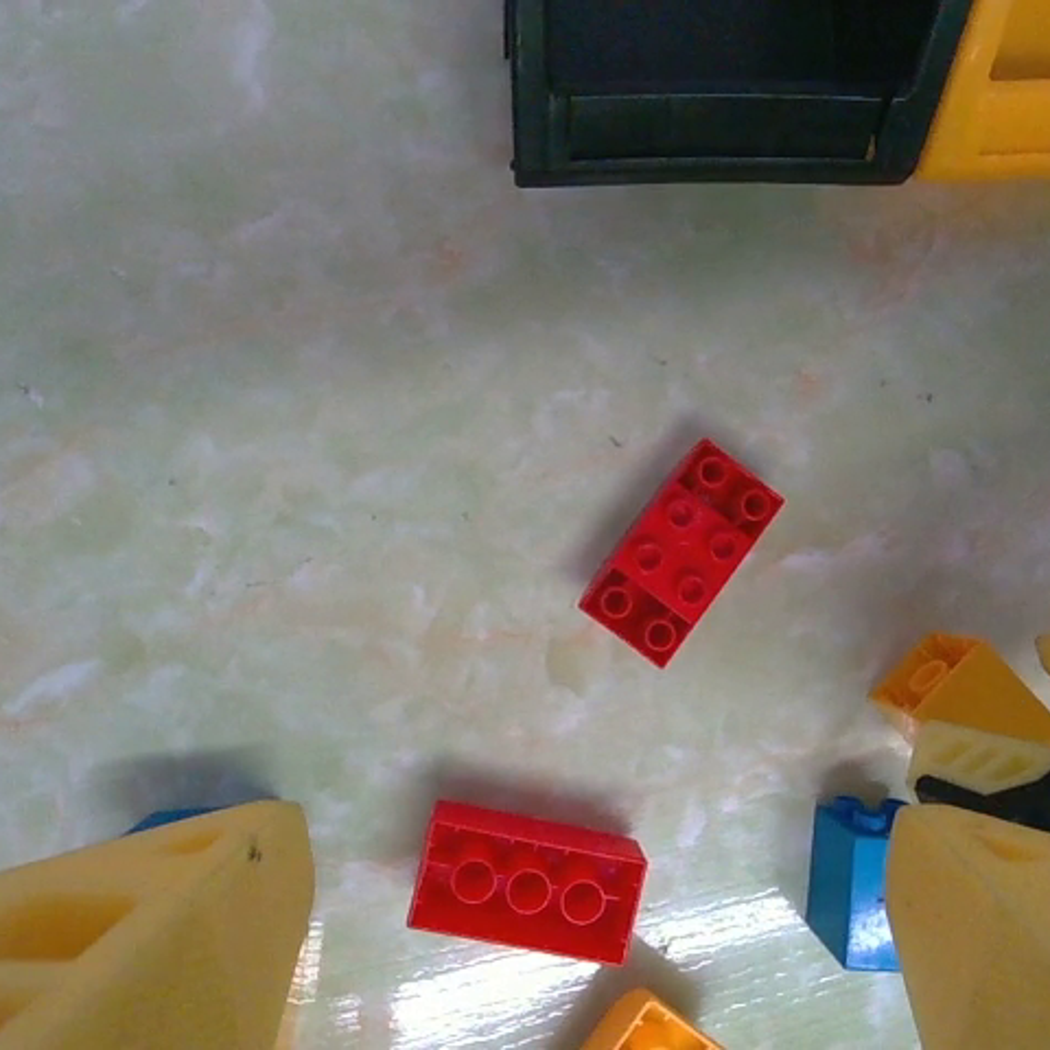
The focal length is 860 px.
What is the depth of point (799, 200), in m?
0.285
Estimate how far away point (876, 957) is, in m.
0.248
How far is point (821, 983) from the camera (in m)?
0.276
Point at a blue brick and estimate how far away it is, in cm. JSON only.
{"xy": [852, 882], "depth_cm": 24.7}
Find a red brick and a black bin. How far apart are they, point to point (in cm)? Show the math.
Red brick: pixel (526, 882), depth ≈ 24.8 cm
Black bin: pixel (720, 132), depth ≈ 24.4 cm
Offset in the image plane ≈ 22.2 cm
Depth offset = 24.8 - 24.4 = 0.4 cm
Distance = sqrt(offset in the image plane^2 + depth offset^2) = sqrt(22.2^2 + 0.4^2) = 22.2 cm
